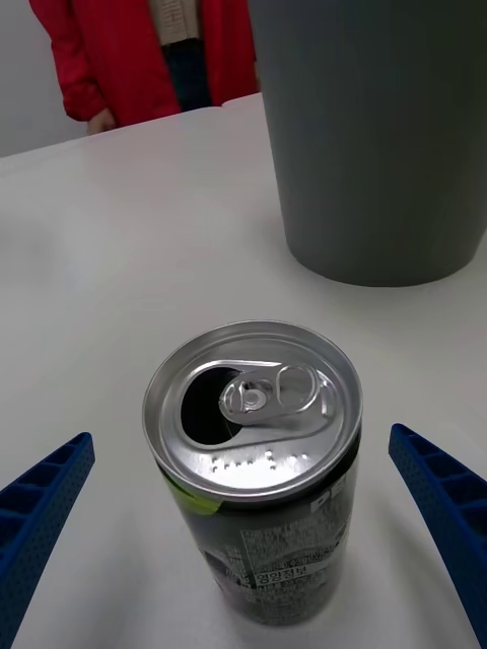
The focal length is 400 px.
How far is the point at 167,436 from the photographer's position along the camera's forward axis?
0.304 feet

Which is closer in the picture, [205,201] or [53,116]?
[205,201]

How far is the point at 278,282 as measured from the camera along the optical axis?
0.31 m

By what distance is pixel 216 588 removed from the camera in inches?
6.02

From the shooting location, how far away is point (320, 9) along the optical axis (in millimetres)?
189

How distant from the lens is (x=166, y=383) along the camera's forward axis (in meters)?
0.10

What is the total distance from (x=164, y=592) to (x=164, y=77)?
104.8 centimetres

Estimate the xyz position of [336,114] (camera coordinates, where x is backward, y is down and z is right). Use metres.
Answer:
(-0.219, -0.119, 0.054)

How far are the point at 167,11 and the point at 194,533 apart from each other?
1.07 m

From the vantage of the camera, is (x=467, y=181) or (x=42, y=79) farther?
(x=42, y=79)

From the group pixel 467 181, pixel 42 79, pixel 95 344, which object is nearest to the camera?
pixel 467 181

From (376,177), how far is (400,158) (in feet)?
0.05

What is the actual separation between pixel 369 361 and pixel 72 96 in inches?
39.93

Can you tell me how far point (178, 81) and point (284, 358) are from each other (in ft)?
3.40

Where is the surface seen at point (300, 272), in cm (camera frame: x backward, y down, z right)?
(-31.8, -4.4, 4.9)

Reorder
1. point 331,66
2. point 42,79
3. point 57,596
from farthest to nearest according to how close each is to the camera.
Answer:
1. point 42,79
2. point 331,66
3. point 57,596

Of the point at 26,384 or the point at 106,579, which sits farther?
the point at 26,384

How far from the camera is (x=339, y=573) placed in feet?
0.47

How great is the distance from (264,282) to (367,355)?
10.7 centimetres

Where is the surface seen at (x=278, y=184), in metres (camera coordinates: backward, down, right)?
(-0.302, -0.109, 0.030)

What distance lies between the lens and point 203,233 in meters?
0.39

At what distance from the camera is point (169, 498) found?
18.3cm

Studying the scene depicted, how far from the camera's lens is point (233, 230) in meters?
0.39
